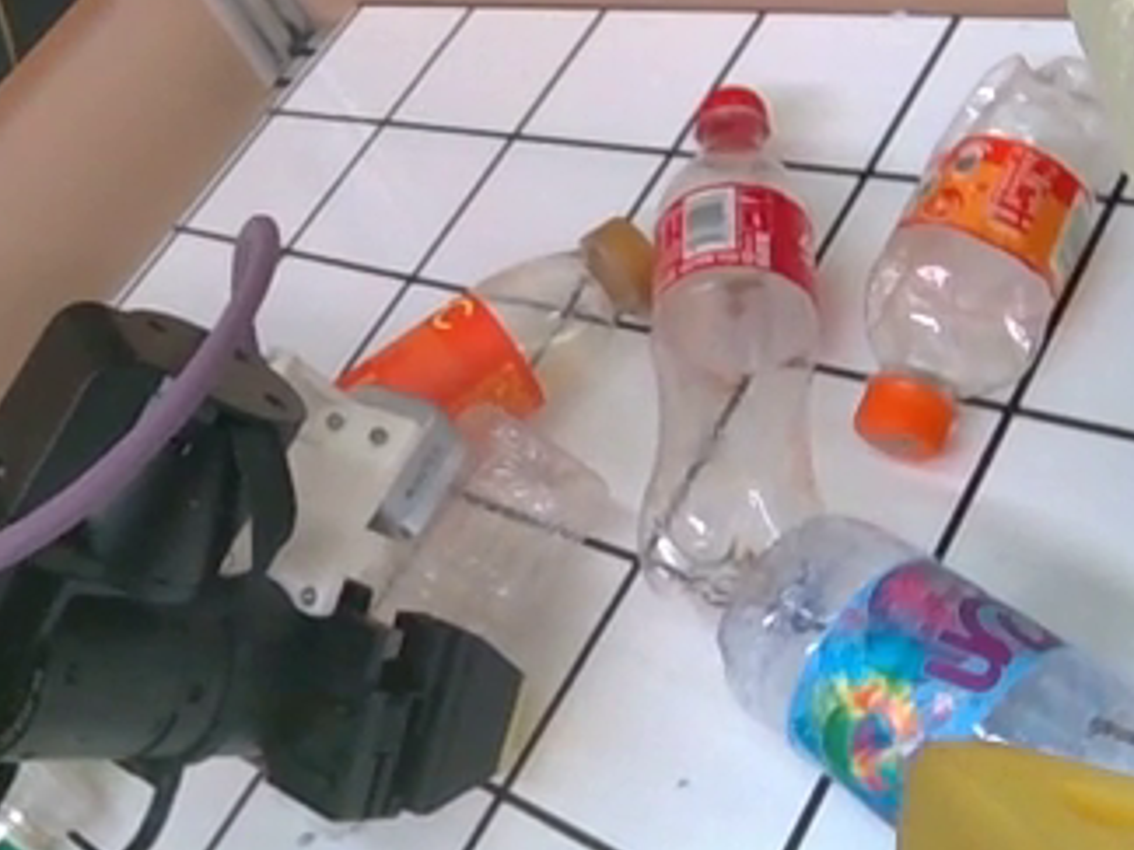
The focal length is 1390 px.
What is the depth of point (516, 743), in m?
0.494
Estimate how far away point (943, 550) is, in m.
0.461
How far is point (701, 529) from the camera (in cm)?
50.4
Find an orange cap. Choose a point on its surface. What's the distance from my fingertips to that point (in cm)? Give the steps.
Where the fingertips would meet: at (393, 825), depth ≈ 9.3 cm
Orange cap: at (904, 414), depth ≈ 46.8 cm
Ahead = object depth − fingertip depth = 46.8 − 9.3 = 37.5 cm
Right of the fingertips ≈ 18.2 cm
Down from the fingertips ≈ -0.1 cm
Straight-line distance = √(ahead² + right² + down²) = √(37.5² + 18.2² + (-0.1)²) = 41.7 cm
